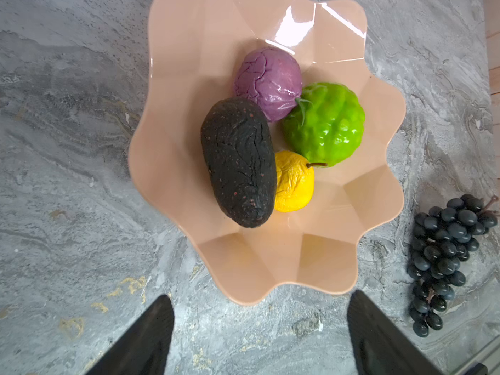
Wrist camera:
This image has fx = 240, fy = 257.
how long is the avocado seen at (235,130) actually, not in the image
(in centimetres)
8.7 cm.
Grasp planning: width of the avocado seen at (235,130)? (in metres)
0.048 m.
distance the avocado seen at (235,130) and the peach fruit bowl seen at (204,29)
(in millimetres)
79 mm.
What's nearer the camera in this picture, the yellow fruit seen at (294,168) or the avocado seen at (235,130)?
The avocado.
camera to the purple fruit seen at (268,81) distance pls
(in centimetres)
18.6 cm.
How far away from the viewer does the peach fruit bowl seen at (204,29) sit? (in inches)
7.0 in.
